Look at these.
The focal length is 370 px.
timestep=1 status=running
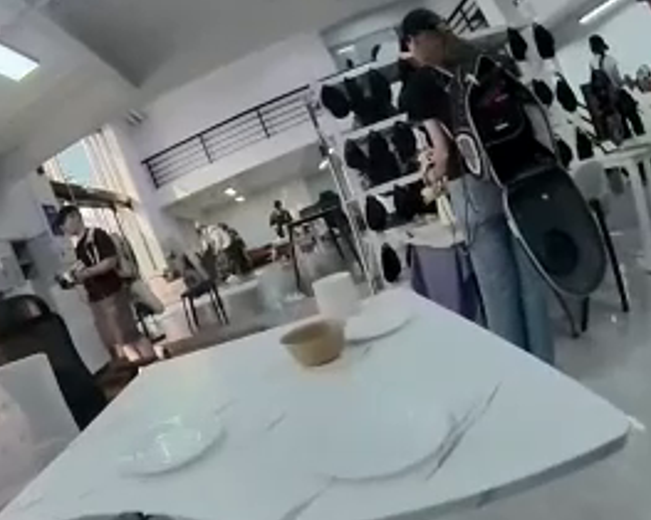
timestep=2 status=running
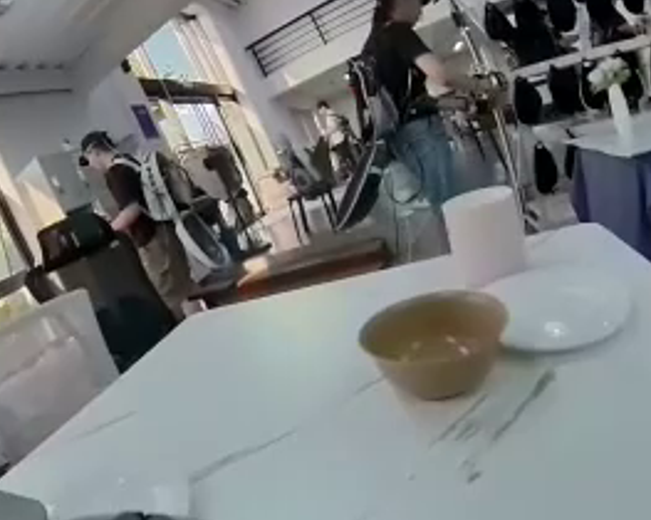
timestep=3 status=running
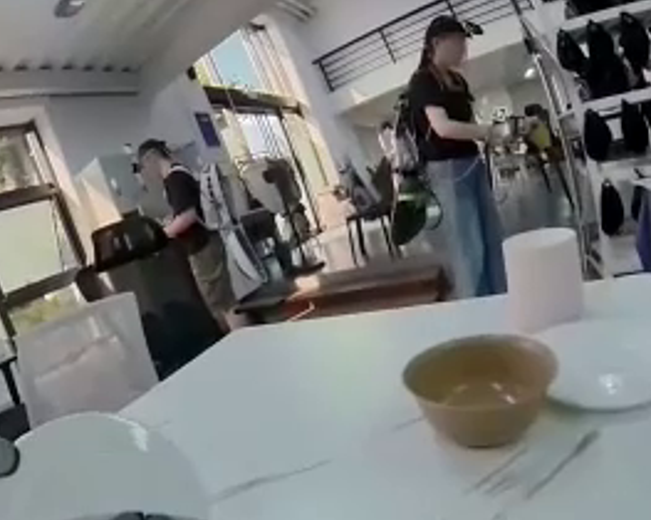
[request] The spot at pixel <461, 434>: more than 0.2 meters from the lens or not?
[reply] Yes.
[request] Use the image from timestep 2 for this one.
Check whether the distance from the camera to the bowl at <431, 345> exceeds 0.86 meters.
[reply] No.
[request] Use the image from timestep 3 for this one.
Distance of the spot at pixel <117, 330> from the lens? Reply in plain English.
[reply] Its depth is about 0.9 meters.
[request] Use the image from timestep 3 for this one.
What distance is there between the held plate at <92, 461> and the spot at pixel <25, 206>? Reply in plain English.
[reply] ~3.4 meters
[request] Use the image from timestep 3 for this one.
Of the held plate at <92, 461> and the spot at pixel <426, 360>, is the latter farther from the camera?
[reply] Yes.
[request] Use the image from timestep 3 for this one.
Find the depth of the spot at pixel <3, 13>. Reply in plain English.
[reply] 1.7 meters from the camera.
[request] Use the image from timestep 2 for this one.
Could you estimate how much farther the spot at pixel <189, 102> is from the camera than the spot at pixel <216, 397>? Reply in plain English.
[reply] Roughly 4.7 meters farther from the camera.
